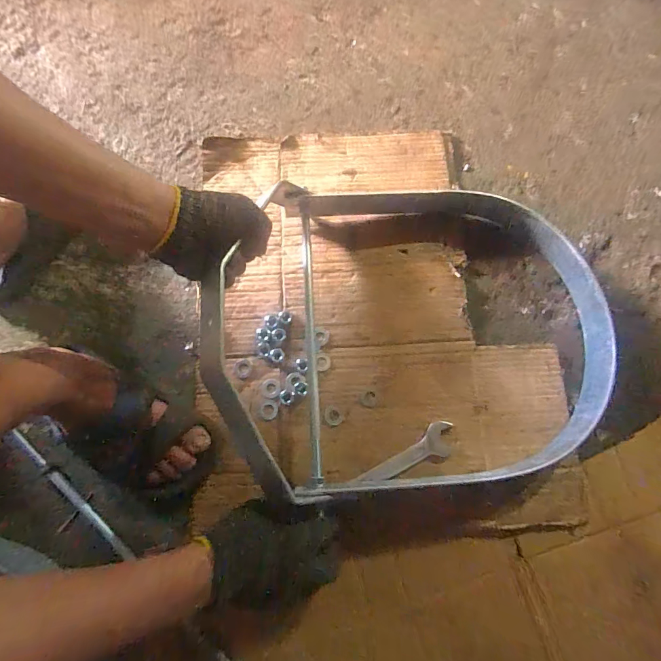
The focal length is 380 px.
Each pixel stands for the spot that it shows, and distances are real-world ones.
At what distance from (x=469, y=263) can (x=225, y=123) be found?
0.449 metres

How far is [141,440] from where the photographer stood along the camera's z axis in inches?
17.95

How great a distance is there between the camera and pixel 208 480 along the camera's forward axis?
47.7 centimetres

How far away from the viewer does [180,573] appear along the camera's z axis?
0.347 meters

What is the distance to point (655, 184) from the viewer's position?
0.595 m

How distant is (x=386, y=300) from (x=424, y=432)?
0.183 m

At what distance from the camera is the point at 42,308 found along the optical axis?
54.8cm

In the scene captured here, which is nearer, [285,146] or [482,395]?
[482,395]

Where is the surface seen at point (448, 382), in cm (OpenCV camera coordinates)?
(15.7, 6.9, 50.5)

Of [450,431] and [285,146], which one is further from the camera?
[285,146]

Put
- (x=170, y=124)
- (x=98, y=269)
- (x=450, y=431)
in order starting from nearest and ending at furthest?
1. (x=450, y=431)
2. (x=98, y=269)
3. (x=170, y=124)

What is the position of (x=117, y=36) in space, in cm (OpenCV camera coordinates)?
(-37.5, -51.7, 66.7)

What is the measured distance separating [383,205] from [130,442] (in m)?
0.442

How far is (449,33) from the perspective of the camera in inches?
26.44

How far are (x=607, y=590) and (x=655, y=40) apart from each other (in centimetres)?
89.2

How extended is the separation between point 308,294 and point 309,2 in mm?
569

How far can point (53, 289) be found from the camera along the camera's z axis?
558 millimetres

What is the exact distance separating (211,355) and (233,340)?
39 mm

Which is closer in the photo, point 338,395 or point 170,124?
point 338,395

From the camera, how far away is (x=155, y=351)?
0.527m

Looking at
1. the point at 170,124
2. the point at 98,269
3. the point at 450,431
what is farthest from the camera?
the point at 170,124

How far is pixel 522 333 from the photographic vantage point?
52.7 cm

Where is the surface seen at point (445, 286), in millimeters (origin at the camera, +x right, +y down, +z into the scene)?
(162, -62, 536)
